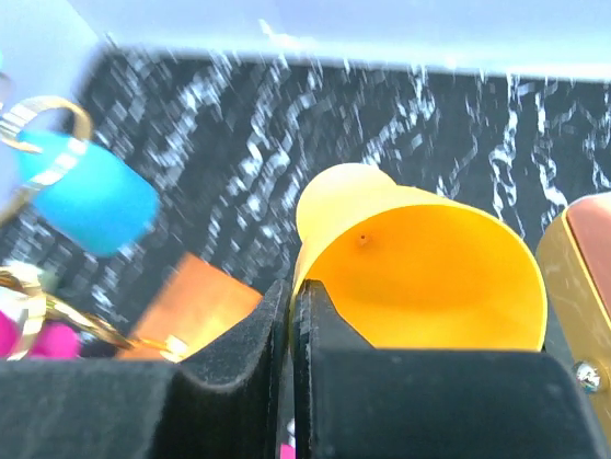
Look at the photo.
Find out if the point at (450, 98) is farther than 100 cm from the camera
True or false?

false

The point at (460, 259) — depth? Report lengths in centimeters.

16.2 cm

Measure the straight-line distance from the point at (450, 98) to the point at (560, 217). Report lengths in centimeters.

31.8 cm

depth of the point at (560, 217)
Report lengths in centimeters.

30.3 cm

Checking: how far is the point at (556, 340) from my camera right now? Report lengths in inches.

14.1 in

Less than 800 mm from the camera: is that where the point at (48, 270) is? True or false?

true

